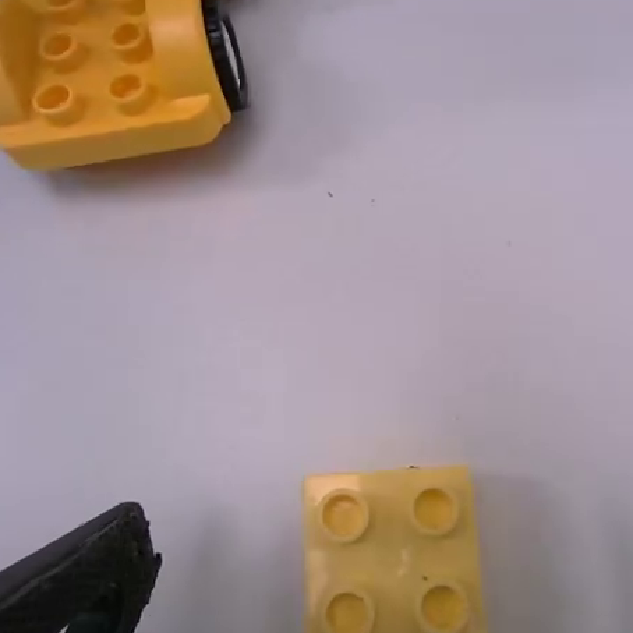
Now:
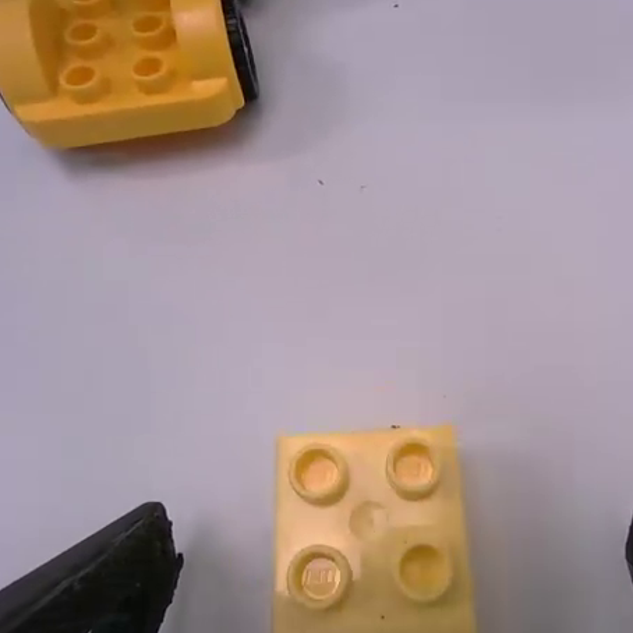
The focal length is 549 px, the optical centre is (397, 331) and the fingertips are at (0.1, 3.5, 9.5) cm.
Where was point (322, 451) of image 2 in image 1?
[347, 497]
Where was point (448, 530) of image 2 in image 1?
[466, 570]
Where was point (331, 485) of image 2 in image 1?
[356, 529]
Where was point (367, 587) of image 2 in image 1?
[392, 625]
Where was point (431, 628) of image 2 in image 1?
out of view
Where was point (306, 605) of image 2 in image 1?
out of view
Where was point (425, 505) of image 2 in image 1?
[444, 546]
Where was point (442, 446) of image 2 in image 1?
[459, 490]
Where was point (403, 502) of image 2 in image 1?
[424, 544]
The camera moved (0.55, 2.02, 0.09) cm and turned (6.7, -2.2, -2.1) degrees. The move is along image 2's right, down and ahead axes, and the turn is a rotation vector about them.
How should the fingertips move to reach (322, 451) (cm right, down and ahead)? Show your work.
In image 1: (347, 497)
Lens distortion: small
With the camera's turn undone = (347, 497) rotated by (-6.7, 2.2, 2.1) degrees = (359, 568)
Shift in y = 568 − 451 = 117 px
Pixels from centre = 568 − 331 = 237 px
Depth = (focal length × move down − pixels from centre × move ahead) / shift = (549 × 2.02 − 237 × 0.09) / 117 = (1108.98 − 21.33) / 117 = 1087.65 / 117 = 9.3 cm
Right of the camera = (x − centre x) × depth / focal length = (322 − 397) × 9.3 / 549 = -1.3 cm
Down from the camera = (y − centre y) × depth / focal length = (451 − 331) × 9.3 / 549 = 2.0 cm
From the fingertips = (right, down, depth) − fingertips = (-1.3, 2.0, 9.3) − (0.1, 3.5, 9.5) = (-1.4, -1.5, -0.2) cm
Between the fingers? maybe
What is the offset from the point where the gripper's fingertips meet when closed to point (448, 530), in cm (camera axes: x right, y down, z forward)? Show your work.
In image 1: (466, 570)
Lens distortion: small
With the camera's turn undone = (466, 570) rotated by (-6.7, 2.2, 2.1) degrees = (482, 655)
Shift in y = 655 − 530 = 125 px
Pixels from centre = 655 − 331 = 324 px
Depth = (focal length × move down − pixels from centre × move ahead) / shift = (549 × 2.02 − 324 × 0.09) / 125 = (1108.98 − 29.16) / 125 = 1079.82 / 125 = 8.6 cm
Right of the camera = (x − centre x) × depth / focal length = (448 − 397) × 8.6 / 549 = 0.8 cm
Down from the camera = (y − centre y) × depth / focal length = (530 − 331) × 8.6 / 549 = 3.1 cm
From the fingertips = (right, down, depth) − fingertips = (0.8, 3.1, 8.6) − (0.1, 3.5, 9.5) = (0.7, -0.4, -0.9) cm
Between the fingers? yes
